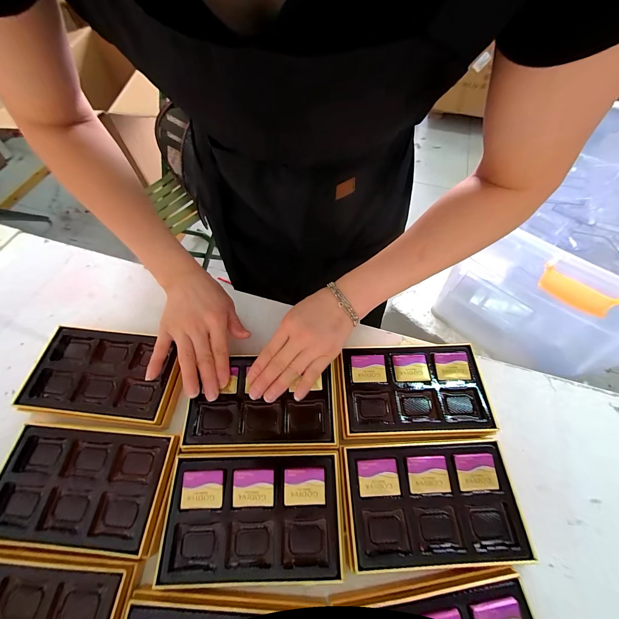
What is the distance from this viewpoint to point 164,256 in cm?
34.5

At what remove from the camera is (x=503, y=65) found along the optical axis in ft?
0.609

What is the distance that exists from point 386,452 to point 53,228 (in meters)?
1.970

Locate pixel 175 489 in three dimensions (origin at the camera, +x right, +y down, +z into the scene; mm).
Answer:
(-130, 175, 276)

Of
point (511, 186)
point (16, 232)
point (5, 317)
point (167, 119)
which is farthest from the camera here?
point (167, 119)

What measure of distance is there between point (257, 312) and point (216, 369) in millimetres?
105

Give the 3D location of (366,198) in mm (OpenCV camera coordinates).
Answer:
(81, -158, 406)

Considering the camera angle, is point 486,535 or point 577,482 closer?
point 486,535

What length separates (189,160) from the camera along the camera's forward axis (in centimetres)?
101.0

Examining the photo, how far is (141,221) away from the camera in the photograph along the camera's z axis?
1.105ft

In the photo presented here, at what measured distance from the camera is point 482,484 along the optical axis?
11.06 inches

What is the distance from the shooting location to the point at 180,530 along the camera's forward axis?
26.4 cm

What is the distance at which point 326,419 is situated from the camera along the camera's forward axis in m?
0.312

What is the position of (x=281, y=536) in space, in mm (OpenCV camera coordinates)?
(-26, 210, 262)

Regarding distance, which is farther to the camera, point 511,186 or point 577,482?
point 577,482

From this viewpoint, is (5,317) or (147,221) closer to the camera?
(147,221)

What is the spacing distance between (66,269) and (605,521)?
2.442 ft

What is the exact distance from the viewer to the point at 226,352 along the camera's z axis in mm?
334

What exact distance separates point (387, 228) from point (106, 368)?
1.409 ft

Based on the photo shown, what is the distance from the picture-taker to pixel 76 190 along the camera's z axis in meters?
0.314

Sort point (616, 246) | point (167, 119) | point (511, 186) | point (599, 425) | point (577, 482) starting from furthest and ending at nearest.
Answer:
point (167, 119)
point (616, 246)
point (599, 425)
point (577, 482)
point (511, 186)

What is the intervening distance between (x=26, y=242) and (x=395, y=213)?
0.604 meters

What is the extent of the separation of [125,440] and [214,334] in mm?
142
